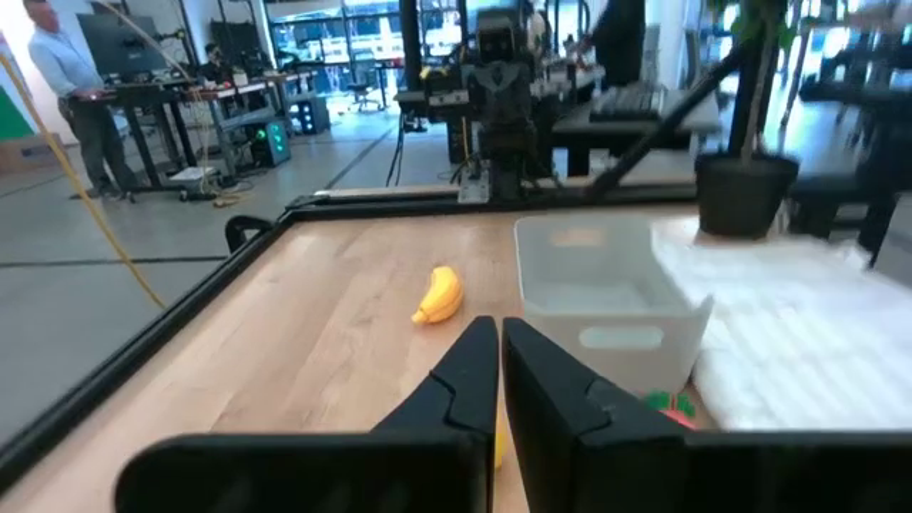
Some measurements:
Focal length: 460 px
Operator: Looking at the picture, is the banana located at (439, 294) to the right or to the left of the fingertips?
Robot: Left
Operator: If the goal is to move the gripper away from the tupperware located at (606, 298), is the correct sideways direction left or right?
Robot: Left
